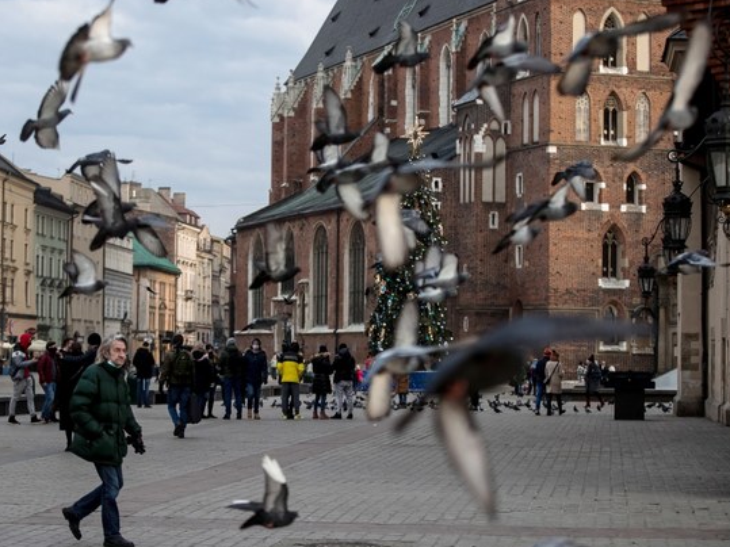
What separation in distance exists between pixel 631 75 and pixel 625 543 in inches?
2414

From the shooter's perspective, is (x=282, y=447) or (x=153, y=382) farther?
(x=153, y=382)

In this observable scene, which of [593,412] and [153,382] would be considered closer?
[593,412]

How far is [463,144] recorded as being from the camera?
251ft

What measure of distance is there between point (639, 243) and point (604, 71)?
7284 mm

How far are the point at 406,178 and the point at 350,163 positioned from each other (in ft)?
2.62

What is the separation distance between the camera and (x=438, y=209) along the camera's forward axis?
70967 millimetres

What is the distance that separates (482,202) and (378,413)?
7282 cm

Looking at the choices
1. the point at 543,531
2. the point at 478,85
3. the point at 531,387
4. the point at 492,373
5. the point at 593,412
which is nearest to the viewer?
the point at 492,373

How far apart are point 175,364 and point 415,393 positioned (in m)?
26.4

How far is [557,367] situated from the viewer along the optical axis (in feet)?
134

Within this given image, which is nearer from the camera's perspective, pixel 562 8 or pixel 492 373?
pixel 492 373

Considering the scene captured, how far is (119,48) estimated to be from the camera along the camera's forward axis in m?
4.45

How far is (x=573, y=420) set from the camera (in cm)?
3732

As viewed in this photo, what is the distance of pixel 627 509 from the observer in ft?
51.0

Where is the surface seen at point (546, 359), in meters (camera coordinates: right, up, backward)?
(4.29, -2.03, -41.35)

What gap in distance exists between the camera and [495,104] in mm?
5195

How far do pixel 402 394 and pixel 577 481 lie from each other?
2189cm

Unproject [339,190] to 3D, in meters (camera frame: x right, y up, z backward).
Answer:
(-0.07, 0.23, -4.92)

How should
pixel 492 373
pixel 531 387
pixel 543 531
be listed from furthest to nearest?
pixel 531 387 → pixel 543 531 → pixel 492 373

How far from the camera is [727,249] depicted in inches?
1191

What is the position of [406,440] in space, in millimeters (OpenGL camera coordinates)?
(670, -2668, -27864)

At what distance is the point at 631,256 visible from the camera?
239 feet
